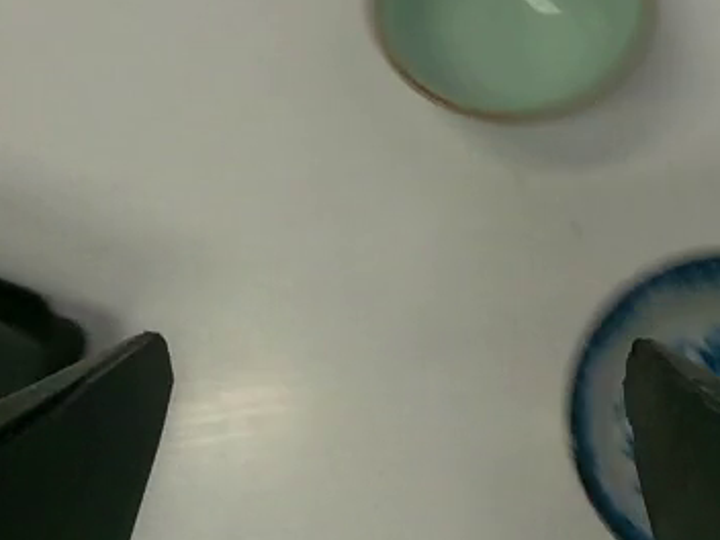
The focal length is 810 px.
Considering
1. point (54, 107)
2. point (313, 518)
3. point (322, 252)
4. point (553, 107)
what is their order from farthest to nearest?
point (54, 107) > point (322, 252) > point (313, 518) > point (553, 107)

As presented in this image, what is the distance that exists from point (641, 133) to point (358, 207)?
13.9 centimetres

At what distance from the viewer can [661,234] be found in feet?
1.19

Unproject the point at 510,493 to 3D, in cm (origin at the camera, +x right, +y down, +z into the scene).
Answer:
(6.5, 9.7, 34.6)

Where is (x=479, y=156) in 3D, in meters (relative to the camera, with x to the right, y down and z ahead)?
(0.058, -0.054, 0.383)

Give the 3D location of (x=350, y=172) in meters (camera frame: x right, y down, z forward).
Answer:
(-0.004, -0.047, 0.390)

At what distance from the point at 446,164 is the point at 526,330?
0.288ft

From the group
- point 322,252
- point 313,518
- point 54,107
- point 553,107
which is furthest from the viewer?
point 54,107

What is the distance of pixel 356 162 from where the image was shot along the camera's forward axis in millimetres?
390

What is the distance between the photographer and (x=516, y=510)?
344 mm

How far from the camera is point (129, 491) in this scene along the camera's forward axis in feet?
0.44

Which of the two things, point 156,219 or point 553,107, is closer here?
point 553,107

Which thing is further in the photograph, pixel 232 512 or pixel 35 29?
pixel 35 29

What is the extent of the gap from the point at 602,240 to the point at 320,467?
0.16 m

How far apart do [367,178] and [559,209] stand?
0.09 m

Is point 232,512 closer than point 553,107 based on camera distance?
No

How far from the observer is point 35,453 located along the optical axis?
0.338 ft

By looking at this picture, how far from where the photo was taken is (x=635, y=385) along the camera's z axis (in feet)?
0.46

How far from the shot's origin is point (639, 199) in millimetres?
368

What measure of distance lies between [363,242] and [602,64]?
134mm

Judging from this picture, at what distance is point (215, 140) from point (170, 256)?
0.202 feet

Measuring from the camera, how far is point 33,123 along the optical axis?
0.42 metres

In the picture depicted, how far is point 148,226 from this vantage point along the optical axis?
0.40 meters
